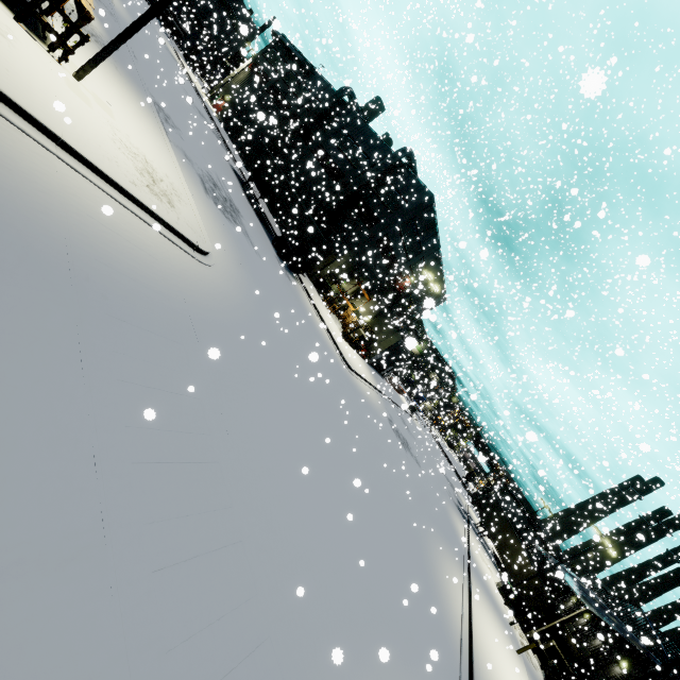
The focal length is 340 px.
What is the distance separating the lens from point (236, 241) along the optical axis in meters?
17.7

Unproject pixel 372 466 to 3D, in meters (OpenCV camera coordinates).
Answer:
(1.55, 6.07, 16.25)

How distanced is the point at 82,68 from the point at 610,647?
177 ft

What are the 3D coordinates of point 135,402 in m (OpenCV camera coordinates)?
(-3.28, 1.00, 5.46)

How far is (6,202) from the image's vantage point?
546 cm

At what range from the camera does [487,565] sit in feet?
103

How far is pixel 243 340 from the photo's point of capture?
1098 cm

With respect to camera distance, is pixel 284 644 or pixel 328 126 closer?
pixel 284 644

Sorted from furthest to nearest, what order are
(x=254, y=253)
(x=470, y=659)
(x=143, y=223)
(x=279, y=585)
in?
(x=254, y=253) > (x=470, y=659) > (x=143, y=223) > (x=279, y=585)

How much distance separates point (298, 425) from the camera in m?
11.0

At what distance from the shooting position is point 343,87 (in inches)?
1594

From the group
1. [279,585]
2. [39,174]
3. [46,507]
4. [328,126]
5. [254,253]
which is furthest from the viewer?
[328,126]

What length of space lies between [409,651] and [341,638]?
12.0ft

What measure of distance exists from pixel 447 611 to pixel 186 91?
47959 millimetres

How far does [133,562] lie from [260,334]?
9.28 m

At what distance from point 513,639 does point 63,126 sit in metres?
33.2

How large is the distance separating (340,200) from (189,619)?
3637 centimetres

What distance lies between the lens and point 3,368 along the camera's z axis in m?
3.98

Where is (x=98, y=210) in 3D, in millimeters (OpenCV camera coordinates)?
(-5482, -2928, 7711)

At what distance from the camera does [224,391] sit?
26.6 ft

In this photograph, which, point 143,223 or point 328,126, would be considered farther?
point 328,126

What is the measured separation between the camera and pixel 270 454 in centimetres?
835

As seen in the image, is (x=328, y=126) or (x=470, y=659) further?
(x=328, y=126)
